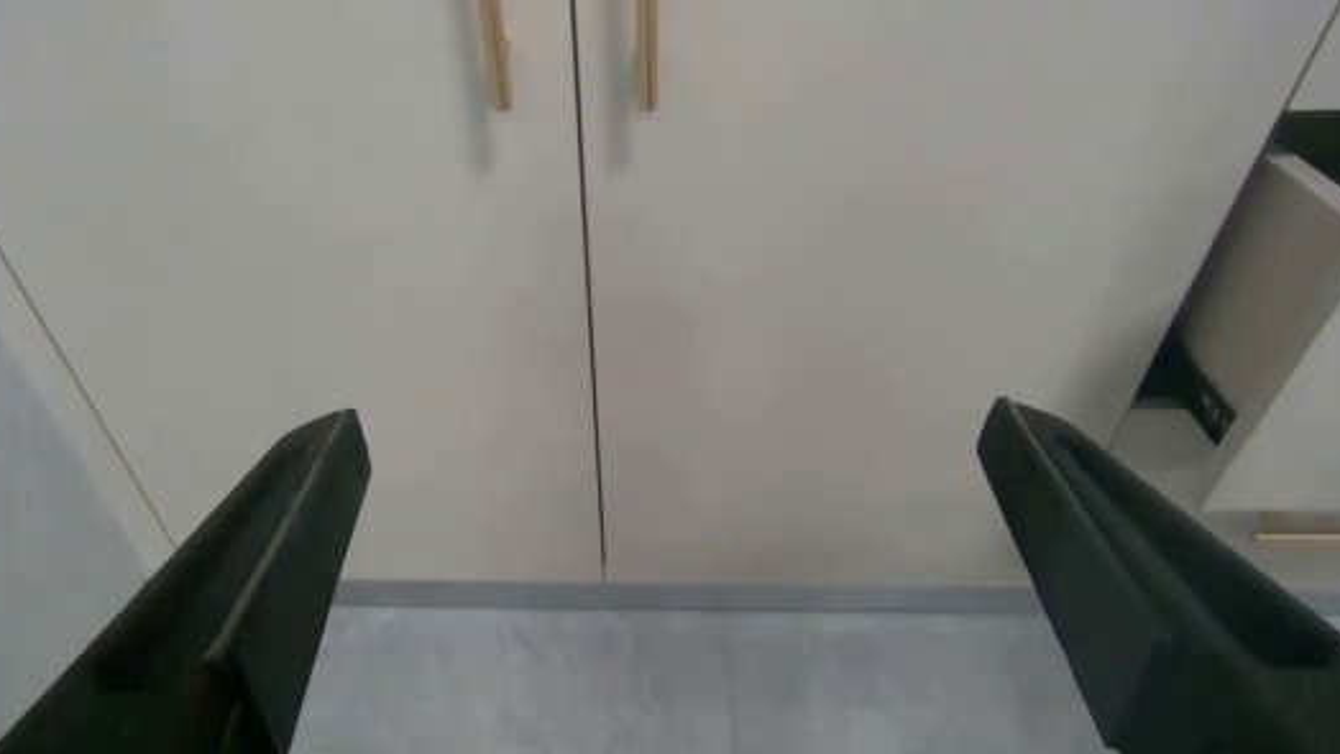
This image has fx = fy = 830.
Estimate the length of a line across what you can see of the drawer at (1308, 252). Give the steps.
Physical span ≈ 24.9 cm
Edge pixels: (1308, 113), (1308, 509)
Span in pixels = 509 − 113 = 396 px
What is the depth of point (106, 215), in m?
0.52
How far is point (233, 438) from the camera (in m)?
0.65
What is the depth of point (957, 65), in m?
0.45
